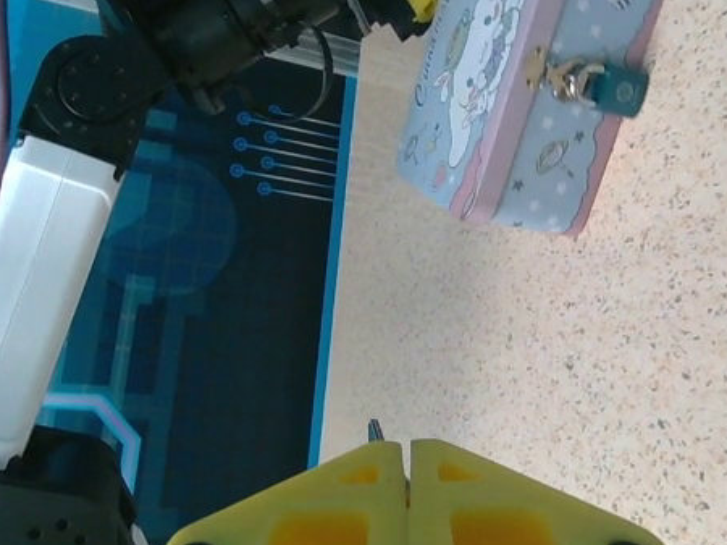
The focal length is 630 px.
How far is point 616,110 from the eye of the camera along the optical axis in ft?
1.050

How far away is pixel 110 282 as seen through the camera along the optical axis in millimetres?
785

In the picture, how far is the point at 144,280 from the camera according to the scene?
79.7 centimetres

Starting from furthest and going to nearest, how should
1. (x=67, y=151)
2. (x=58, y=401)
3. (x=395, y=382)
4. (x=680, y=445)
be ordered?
(x=58, y=401) → (x=395, y=382) → (x=67, y=151) → (x=680, y=445)

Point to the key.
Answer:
(374, 429)

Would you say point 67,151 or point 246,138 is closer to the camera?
point 67,151

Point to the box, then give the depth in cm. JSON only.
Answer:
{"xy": [519, 38], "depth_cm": 30.8}

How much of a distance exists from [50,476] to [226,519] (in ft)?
1.155

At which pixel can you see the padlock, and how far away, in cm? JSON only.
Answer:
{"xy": [588, 86], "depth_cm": 31.4}

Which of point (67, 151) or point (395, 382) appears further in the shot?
point (395, 382)

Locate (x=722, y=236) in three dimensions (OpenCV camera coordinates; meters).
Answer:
(0.158, -0.015, 0.267)

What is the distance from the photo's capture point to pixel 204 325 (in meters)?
0.815

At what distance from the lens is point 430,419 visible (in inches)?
19.94

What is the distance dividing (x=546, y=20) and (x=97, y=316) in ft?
2.127

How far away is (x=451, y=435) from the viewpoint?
18.59 inches

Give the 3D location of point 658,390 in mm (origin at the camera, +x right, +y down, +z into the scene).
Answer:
(139, 55, 292)

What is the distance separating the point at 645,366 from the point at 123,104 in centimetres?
30.4

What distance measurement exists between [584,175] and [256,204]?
0.574 m

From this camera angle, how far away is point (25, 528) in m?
0.356

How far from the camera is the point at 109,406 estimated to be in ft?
2.530
